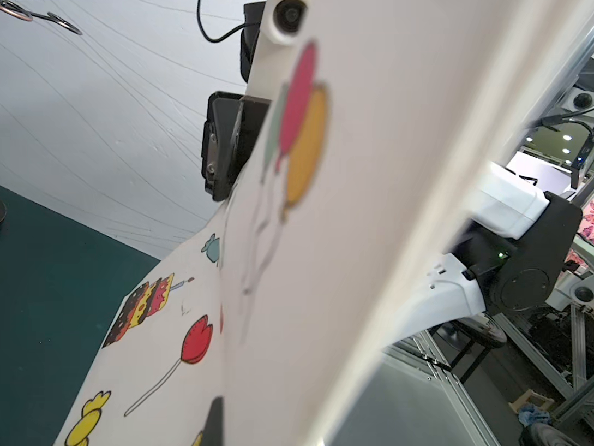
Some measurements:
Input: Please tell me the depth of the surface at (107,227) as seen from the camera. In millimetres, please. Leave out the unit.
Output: 694
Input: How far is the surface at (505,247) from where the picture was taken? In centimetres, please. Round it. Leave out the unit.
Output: 46
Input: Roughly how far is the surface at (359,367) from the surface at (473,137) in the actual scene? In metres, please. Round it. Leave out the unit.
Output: 0.04
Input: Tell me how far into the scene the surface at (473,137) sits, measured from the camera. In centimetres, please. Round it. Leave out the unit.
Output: 6
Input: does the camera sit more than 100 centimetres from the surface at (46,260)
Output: No.
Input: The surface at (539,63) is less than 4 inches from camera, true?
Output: Yes.
